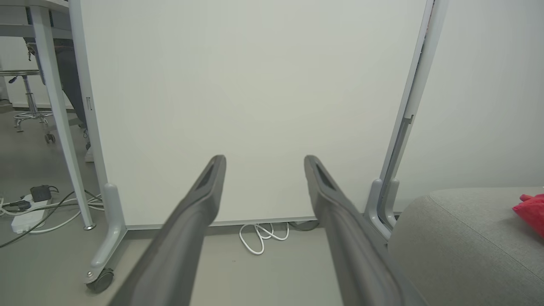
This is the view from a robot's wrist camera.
Between the point at (239, 26) and the point at (143, 202), which is at greater depth? Tell me briefly. I'd go with the point at (143, 202).
Is the point at (427, 80) or is the point at (504, 176) the farther one from the camera? Tell me briefly. The point at (504, 176), by depth.
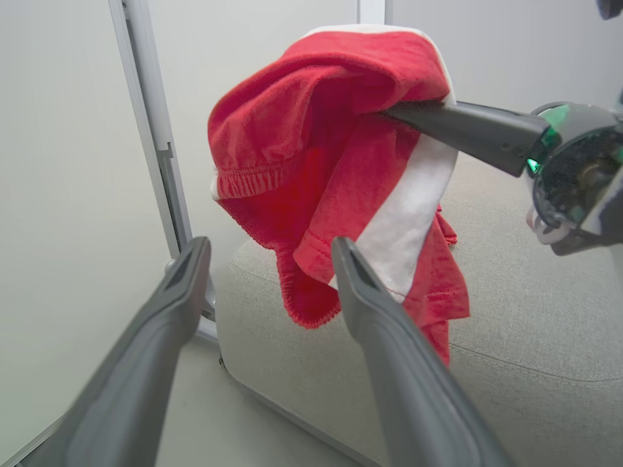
Between the point at (108, 88) and the seat seen at (548, 311), which is at greater depth? Tell me briefly. I'd go with the point at (108, 88).
Is the point at (348, 154) or is the point at (512, 360) the farther one from the camera? Tell me briefly. The point at (512, 360), by depth.
